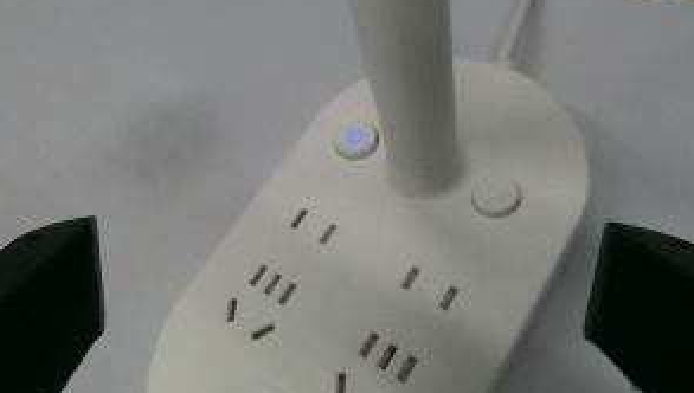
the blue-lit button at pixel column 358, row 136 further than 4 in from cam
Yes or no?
yes
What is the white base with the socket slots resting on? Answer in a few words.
A pale, flat surface
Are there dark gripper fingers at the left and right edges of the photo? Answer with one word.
Yes
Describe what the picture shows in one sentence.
A white power strip base with socket slots, two round buttons and an upright post sits on a pale surface between two dark gripper fingers.
